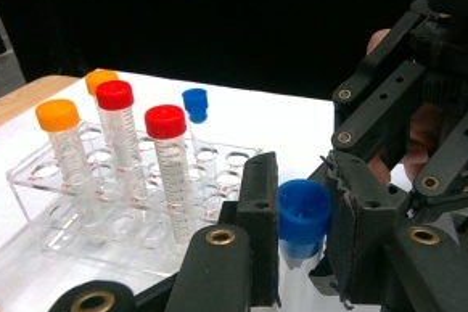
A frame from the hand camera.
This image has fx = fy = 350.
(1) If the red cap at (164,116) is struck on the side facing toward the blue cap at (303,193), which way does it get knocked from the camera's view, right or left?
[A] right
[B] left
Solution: B
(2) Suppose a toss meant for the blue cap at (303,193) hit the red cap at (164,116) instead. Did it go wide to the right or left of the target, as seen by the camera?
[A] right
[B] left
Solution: B
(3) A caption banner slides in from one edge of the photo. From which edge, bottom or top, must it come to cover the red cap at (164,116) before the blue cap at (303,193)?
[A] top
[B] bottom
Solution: A
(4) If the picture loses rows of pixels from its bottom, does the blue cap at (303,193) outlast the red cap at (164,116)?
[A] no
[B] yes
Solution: A
